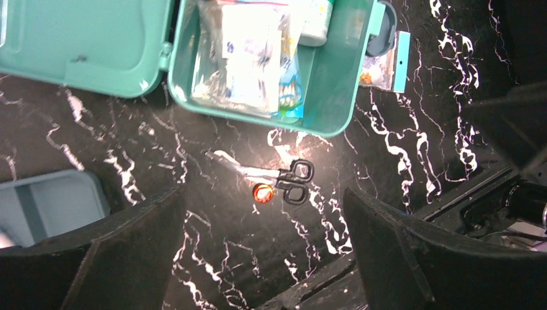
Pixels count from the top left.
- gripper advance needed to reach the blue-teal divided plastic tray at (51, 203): 8.3 centimetres.
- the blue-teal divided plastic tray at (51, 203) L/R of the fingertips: Left.
